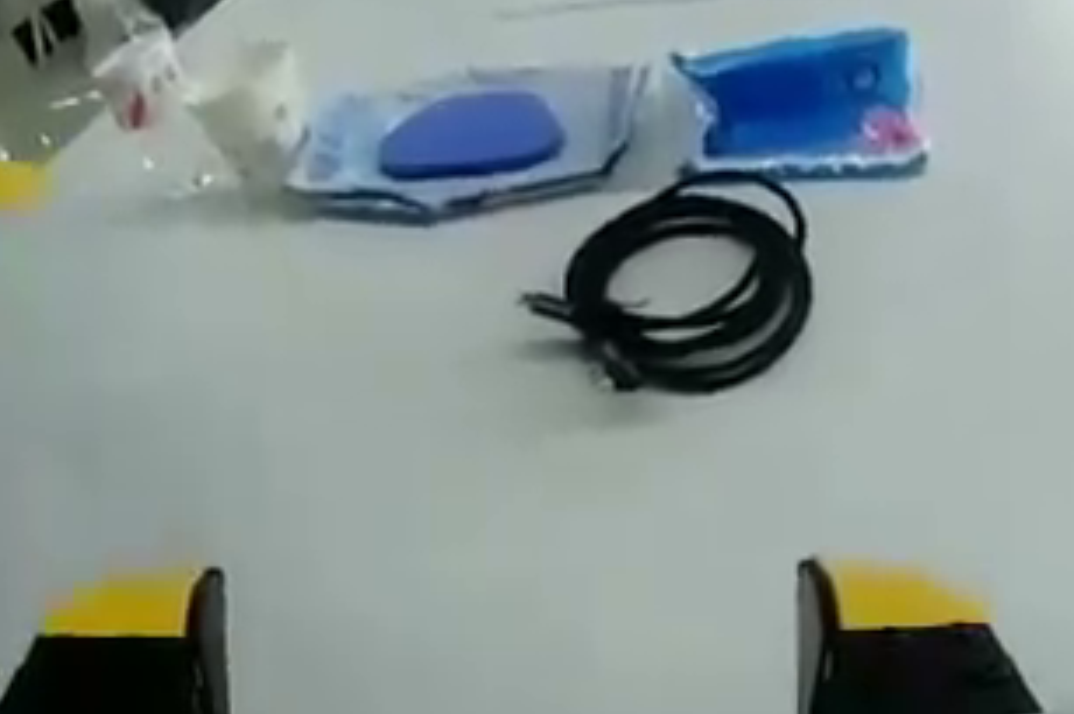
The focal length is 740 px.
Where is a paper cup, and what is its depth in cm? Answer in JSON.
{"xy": [250, 106], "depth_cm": 40.3}
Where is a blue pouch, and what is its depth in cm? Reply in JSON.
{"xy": [809, 106], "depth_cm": 35.0}
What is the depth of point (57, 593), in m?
0.26
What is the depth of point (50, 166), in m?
0.64
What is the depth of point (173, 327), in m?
0.38
